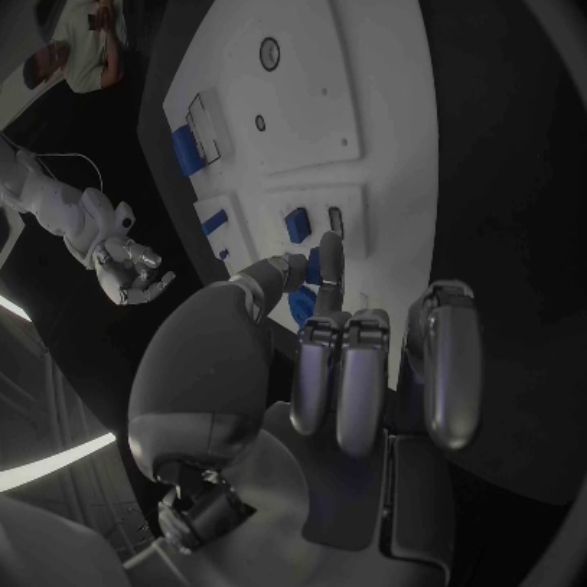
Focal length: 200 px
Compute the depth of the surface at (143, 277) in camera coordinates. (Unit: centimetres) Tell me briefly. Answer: The range from the camera to the surface at (143, 277) is 28 centimeters.
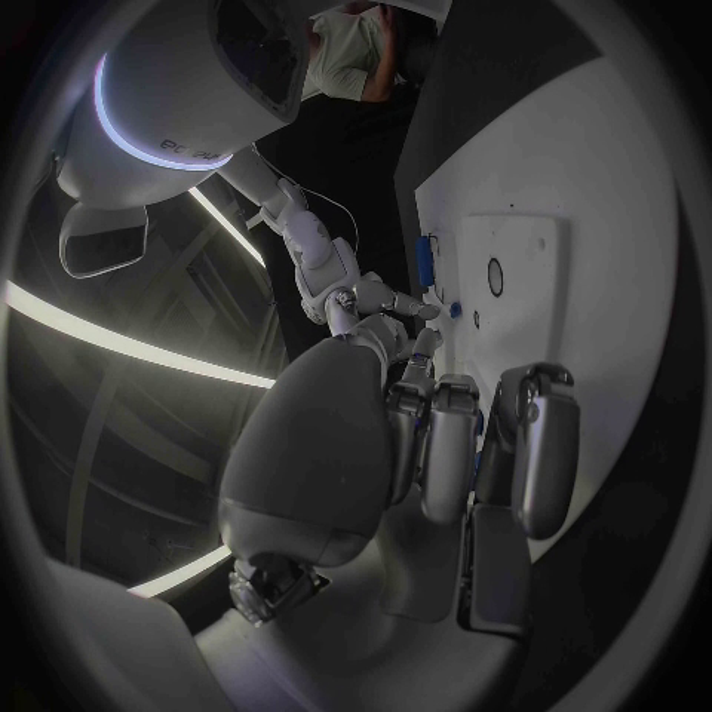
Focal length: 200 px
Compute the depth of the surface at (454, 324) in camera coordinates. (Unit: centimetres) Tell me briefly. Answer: The range from the camera to the surface at (454, 324) is 25 centimeters.
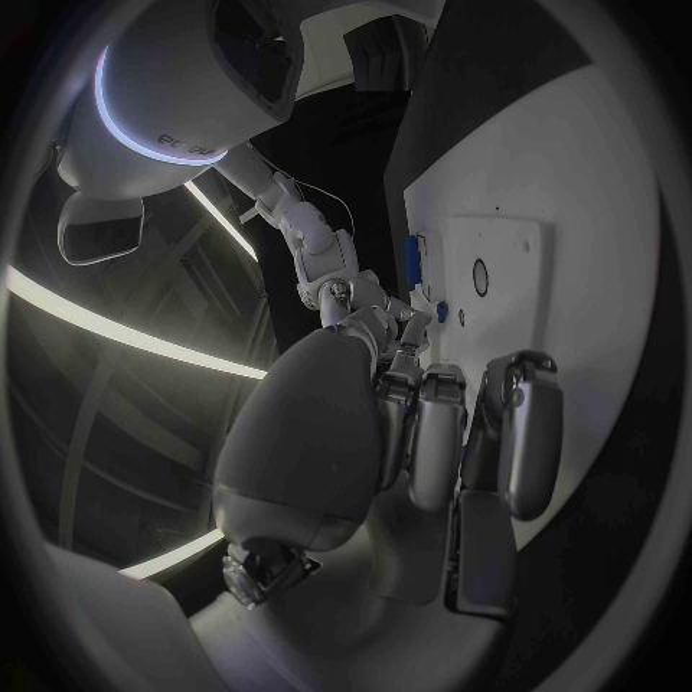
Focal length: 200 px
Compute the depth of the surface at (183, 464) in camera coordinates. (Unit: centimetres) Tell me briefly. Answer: The range from the camera to the surface at (183, 464) is 189 centimeters.
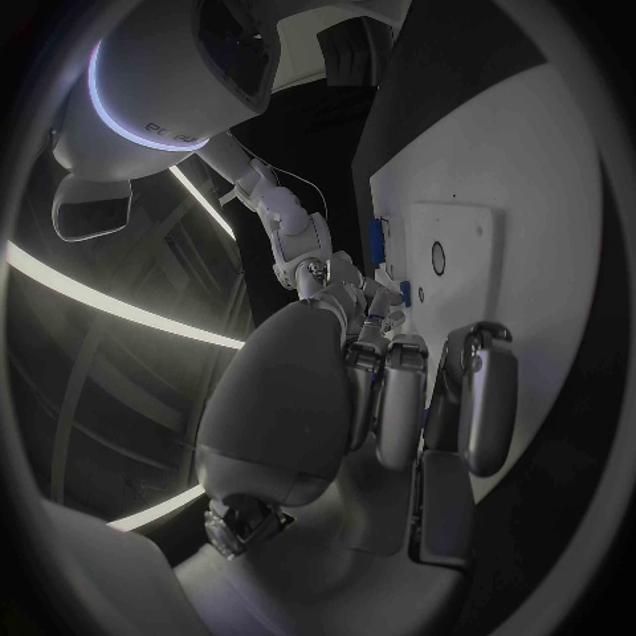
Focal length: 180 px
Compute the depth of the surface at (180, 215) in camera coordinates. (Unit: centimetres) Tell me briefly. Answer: The range from the camera to the surface at (180, 215) is 204 centimeters.
